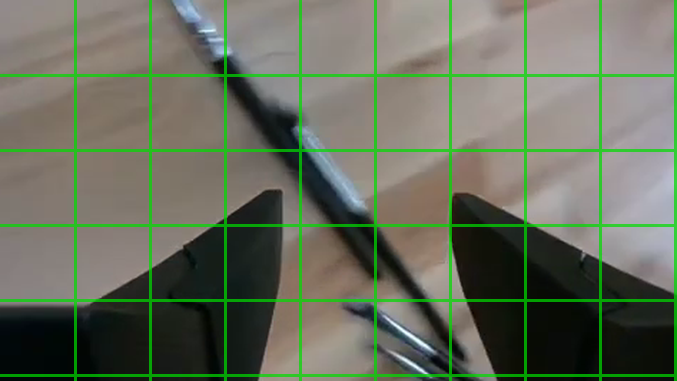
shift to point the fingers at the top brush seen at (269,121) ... 1 inch to the left; 0 inches up.
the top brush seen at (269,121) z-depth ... 6 inches.
